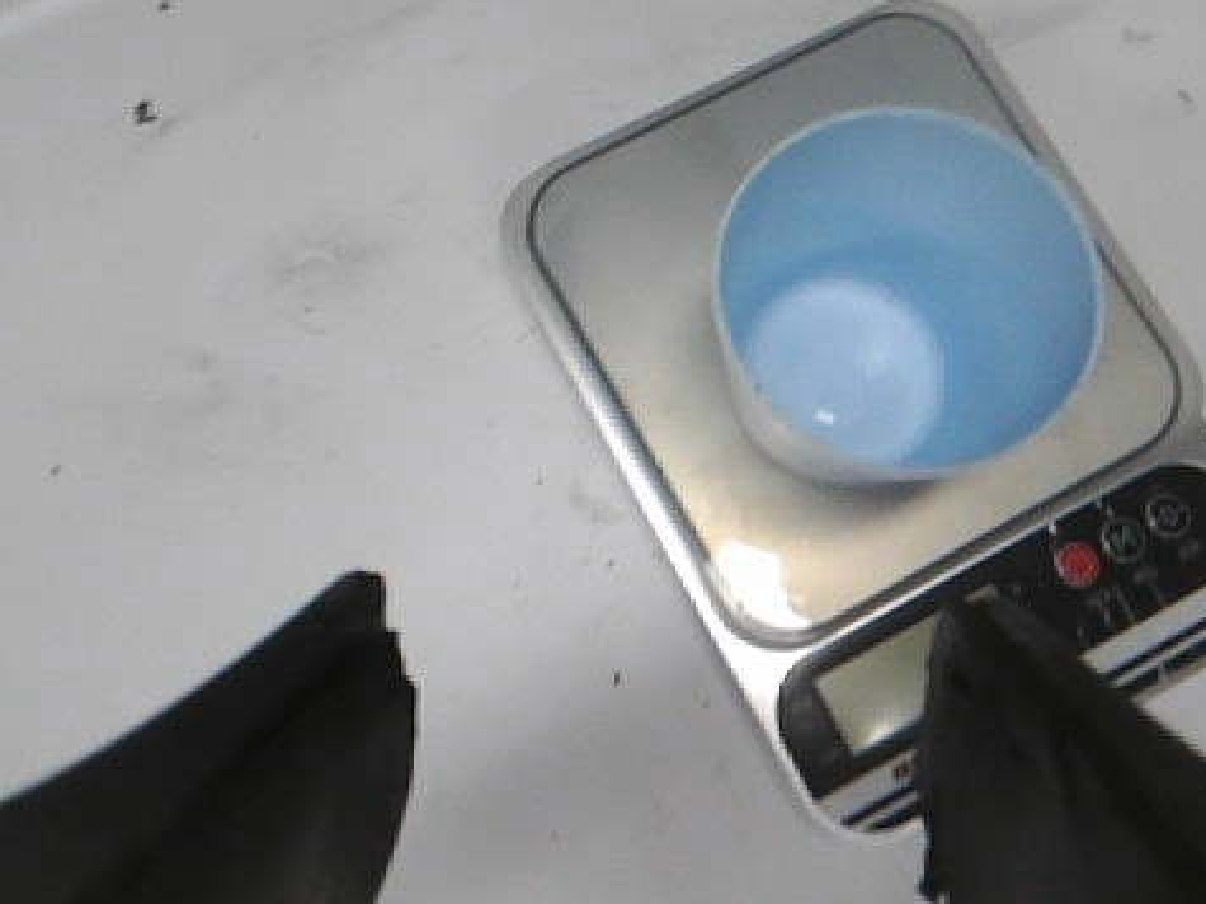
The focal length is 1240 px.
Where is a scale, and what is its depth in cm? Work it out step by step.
Pixel: (1115, 521)
Opposite edges: (655, 533), (1136, 274)
Apparent size = √((1136 - 655)² + (533 - 274)²) = 546 px
Real size ≈ 14.5 cm
Depth = focal length × real size / apparent size = 1240 × 14.5 / 546 = 32.9 cm
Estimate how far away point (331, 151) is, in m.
0.368
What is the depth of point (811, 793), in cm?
31.1
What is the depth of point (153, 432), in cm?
34.5
